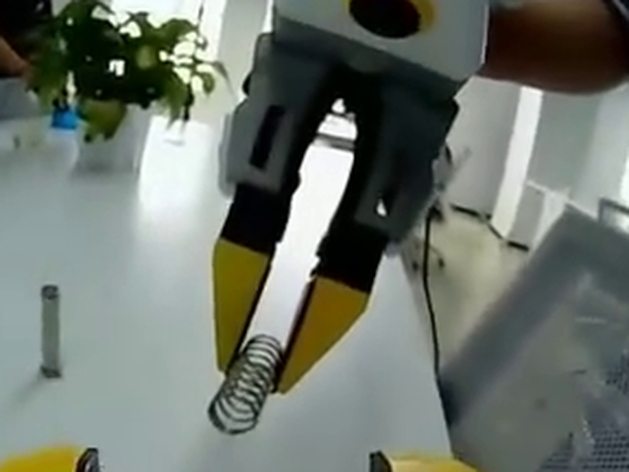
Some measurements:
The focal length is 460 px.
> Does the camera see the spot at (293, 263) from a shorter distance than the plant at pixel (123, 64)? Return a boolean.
true
